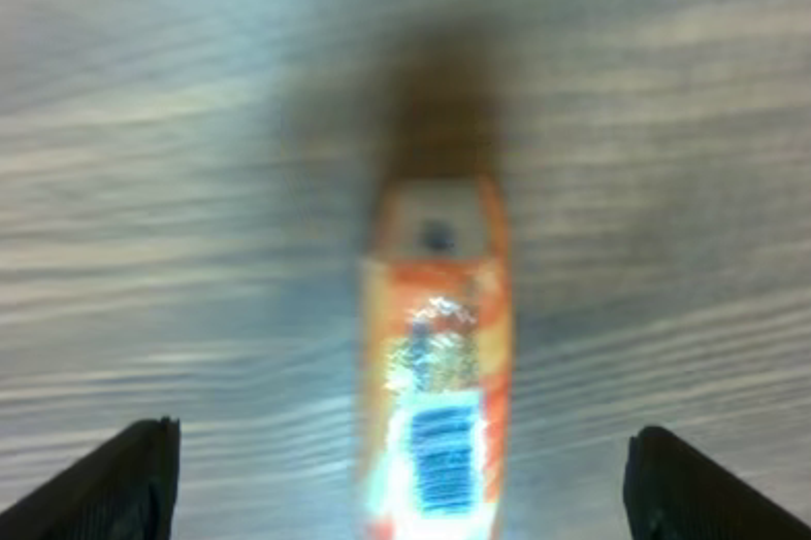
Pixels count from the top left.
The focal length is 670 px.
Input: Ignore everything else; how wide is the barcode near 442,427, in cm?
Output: 1 centimeter
